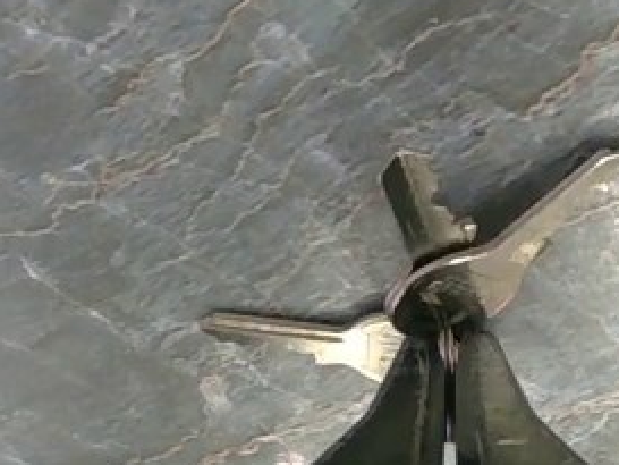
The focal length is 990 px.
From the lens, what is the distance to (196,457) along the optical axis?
7.27 inches

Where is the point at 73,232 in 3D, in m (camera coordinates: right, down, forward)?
(-0.032, 0.000, 0.146)

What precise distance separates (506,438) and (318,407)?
0.073 m

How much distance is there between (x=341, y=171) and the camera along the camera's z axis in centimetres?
12.9

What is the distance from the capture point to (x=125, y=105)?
0.127m

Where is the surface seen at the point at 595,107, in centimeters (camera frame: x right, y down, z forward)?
(3.4, -1.5, 11.4)

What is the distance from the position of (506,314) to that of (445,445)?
1.70 inches

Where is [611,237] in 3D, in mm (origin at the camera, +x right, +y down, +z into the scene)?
(41, 1, 128)

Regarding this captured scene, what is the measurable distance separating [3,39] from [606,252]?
0.081 metres

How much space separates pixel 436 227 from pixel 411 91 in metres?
0.022

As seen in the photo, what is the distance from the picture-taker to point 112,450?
0.188m

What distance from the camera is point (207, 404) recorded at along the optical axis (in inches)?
6.79

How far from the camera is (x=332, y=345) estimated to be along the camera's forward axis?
15.4 centimetres

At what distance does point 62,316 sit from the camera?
0.526 ft

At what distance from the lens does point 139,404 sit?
176 millimetres

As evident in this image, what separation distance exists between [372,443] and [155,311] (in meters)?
0.065

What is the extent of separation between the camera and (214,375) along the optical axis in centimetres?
16.6
